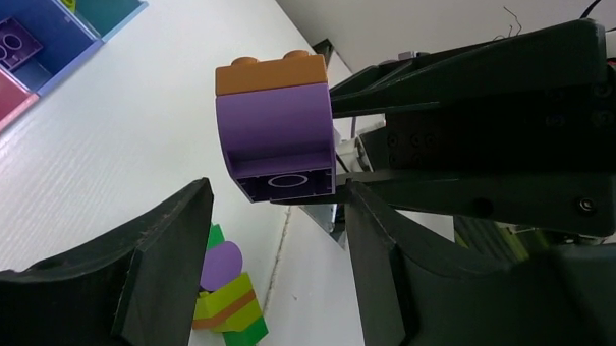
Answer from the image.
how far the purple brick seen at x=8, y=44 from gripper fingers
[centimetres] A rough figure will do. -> 29 centimeters
